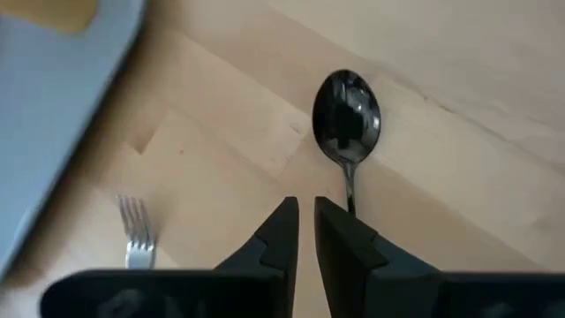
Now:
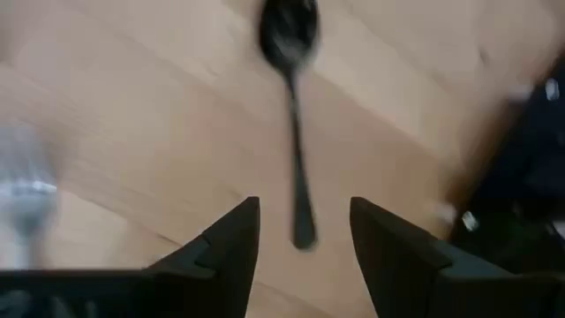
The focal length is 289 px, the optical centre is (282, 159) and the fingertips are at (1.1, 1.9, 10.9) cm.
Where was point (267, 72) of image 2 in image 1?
[326, 163]
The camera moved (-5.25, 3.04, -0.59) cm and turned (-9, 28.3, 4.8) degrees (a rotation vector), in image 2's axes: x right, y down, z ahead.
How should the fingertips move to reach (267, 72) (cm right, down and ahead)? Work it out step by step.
Same point in image 1: (326, 163)
Lens distortion: small
Without the rotation = (326, 163) rotated by (9, -28.3, -4.8) degrees = (177, 118)
Shift in x = 177 - 267 = -90 px
Pixels from centre = 177 - 282 = -105 px
Depth = (focal length * move right - pixels from centre * move ahead) / shift = (289 * (-5.25) - (-105) * (-0.59)) / (-90) = (-1517.25 - 61.95) / (-90) = -1579.2 / (-90) = 17.5 cm
Right of the camera = (x - centre x) * depth / focal length = (267 - 282) * 17.5 / 289 = -0.9 cm
Down from the camera = (y - centre y) * depth / focal length = (72 - 159) * 17.5 / 289 = -5.3 cm
From the fingertips = (right, down, depth) - fingertips = (-0.9, -5.3, 17.5) - (1.1, 1.9, 10.9) = (-2.0, -7.2, 6.6) cm
Would closing now pinch that exact spot? no
